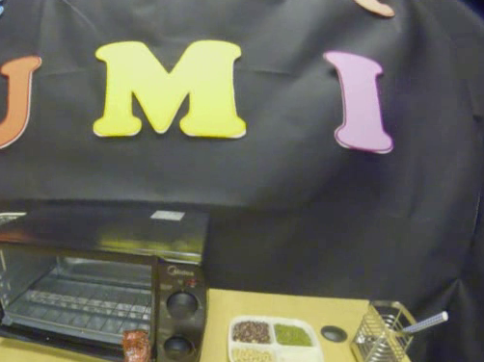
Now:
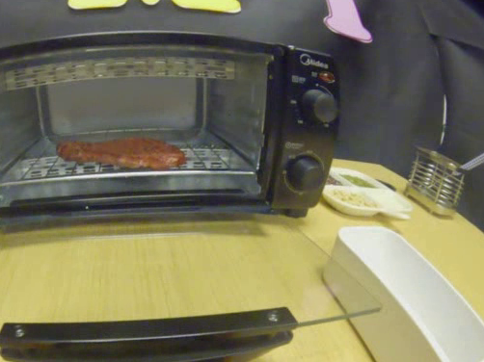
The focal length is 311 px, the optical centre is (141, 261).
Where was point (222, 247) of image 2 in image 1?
out of view
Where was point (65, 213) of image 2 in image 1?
[37, 339]
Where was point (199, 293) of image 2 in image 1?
out of view
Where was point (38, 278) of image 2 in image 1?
out of view
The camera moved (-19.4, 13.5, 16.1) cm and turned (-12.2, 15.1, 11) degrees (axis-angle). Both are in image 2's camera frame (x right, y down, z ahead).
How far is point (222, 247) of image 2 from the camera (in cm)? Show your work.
In image 1: out of view, so can't triangulate
Depth by eye ≈ 26.0 cm
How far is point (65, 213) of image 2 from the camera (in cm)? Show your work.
In image 1: (37, 339)
Lens distortion: too large to triangulate
Depth by eye ≈ 26.2 cm
